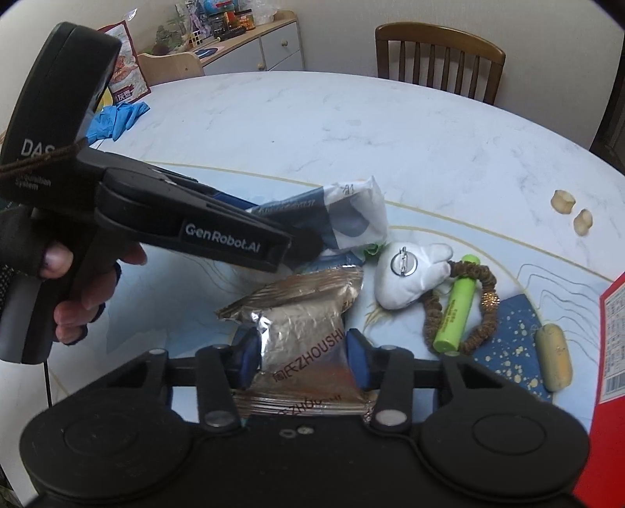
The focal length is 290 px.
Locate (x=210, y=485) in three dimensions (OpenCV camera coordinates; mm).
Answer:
(-17, 38, 38)

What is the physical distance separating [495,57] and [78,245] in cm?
110.8

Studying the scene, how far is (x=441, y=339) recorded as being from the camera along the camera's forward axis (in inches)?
6.37

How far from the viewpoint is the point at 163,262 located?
0.826ft

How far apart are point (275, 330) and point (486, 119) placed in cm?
42.5

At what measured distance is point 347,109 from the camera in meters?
0.363

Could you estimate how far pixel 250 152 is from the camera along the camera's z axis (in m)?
0.329

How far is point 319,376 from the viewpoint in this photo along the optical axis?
127 mm

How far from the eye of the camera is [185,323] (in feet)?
0.704

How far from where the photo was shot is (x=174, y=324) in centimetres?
21.5

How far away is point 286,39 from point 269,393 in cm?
115.2

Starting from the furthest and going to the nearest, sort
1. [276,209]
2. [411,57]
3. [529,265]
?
1. [411,57]
2. [529,265]
3. [276,209]

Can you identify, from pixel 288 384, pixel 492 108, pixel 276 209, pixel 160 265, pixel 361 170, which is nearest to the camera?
pixel 288 384

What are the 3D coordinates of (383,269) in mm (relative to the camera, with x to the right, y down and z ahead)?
(52, 1, 194)

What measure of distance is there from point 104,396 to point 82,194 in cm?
7.8

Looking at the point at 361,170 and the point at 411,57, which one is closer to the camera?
the point at 361,170

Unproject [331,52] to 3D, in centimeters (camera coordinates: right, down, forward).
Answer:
(9.9, -86.6, 94.0)

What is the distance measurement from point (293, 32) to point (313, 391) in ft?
3.977

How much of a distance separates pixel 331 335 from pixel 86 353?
234 millimetres

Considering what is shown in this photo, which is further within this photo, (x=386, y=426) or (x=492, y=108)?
(x=492, y=108)

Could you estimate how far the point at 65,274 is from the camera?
106 millimetres

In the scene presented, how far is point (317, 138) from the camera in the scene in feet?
1.074
